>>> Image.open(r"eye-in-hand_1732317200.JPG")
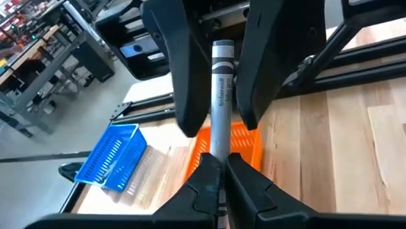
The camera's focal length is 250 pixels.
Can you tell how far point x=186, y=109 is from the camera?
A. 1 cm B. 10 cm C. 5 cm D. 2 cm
B

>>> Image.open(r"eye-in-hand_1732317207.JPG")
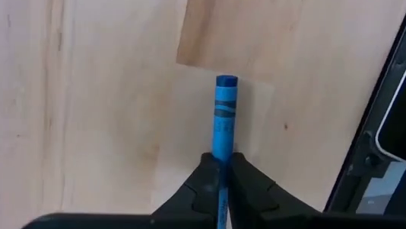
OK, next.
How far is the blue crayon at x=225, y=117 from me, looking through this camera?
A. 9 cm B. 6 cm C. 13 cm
A

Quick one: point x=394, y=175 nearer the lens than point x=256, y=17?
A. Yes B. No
B

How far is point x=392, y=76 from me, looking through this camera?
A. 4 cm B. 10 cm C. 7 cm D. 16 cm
B

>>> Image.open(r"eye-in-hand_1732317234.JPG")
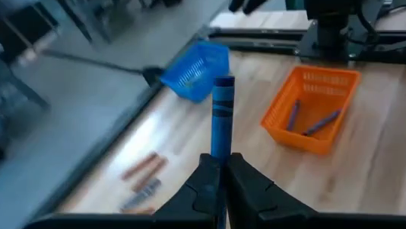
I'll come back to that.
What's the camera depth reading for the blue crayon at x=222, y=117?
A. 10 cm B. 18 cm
A

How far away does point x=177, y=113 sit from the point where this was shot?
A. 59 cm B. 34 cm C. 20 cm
A

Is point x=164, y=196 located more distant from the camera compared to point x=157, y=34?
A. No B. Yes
A

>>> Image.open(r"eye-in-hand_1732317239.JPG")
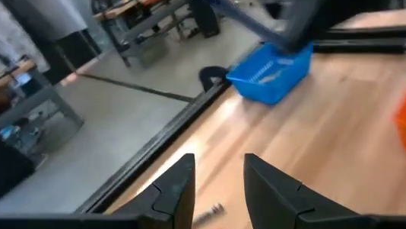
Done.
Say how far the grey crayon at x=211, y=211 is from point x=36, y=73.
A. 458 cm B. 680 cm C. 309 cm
C

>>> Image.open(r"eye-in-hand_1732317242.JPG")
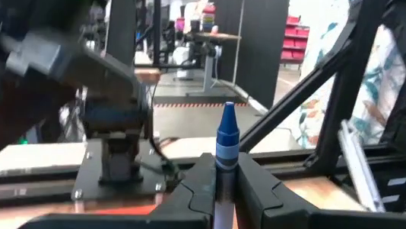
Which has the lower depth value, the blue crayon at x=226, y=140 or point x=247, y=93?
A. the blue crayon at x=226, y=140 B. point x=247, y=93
A

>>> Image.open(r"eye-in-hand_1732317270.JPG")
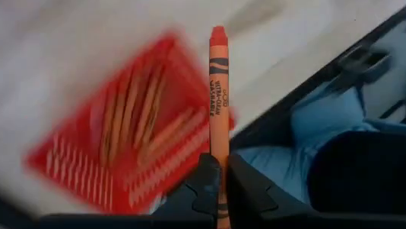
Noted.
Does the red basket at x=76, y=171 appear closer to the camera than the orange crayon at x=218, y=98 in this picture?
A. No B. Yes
A

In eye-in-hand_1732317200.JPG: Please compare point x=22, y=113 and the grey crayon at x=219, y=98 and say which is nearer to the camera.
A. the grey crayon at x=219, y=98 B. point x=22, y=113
A

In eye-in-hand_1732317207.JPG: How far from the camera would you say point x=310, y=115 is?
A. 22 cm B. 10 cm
B

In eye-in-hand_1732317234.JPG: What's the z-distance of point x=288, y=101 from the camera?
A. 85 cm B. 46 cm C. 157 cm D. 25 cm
B

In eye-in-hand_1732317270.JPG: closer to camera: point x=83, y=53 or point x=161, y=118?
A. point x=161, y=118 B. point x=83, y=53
B

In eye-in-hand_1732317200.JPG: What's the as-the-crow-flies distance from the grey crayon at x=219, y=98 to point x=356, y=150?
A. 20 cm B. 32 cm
B

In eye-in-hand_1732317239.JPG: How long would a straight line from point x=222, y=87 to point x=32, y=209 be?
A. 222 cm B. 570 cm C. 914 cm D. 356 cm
A

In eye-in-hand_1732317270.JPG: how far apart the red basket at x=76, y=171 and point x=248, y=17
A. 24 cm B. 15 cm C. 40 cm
A

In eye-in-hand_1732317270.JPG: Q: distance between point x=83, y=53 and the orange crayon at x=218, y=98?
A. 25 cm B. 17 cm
B

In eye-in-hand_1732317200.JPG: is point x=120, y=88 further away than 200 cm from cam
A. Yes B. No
A

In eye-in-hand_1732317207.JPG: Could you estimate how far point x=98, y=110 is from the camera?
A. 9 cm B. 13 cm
A

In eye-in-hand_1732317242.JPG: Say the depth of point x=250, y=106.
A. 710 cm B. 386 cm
B

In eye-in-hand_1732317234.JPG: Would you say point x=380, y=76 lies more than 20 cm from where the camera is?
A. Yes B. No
A

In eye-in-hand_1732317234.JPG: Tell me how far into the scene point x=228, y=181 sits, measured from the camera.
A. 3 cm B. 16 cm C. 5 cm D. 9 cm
D

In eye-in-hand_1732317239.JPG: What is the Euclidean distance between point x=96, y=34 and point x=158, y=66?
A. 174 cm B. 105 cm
A

